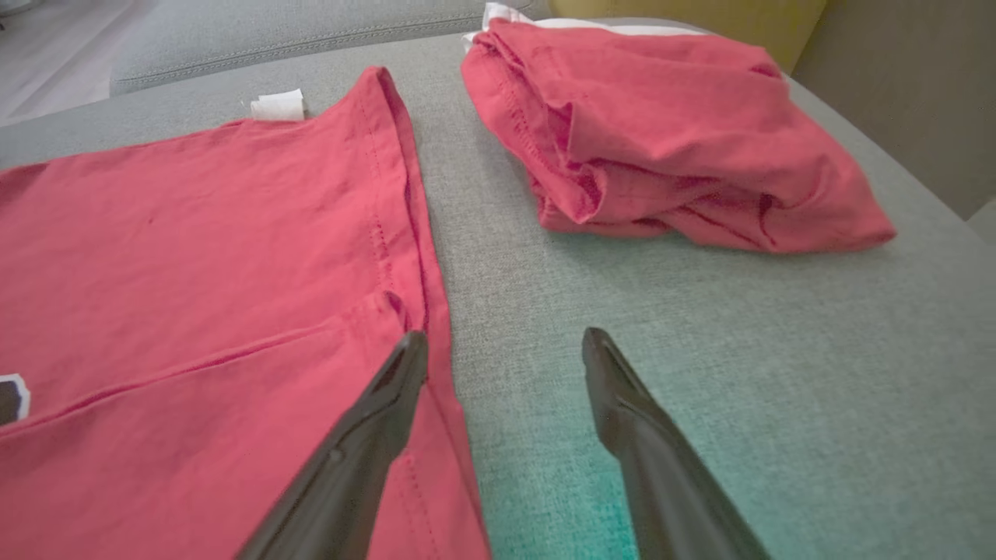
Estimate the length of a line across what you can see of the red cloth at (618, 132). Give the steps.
Real span ≈ 14.8 cm
Opposite edges: (482, 120), (846, 153)
Span in pixels = √((846 - 482)² + (153 - 120)²) = 365 px
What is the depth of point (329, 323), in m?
0.135
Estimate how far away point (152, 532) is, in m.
0.102
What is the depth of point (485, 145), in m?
0.193
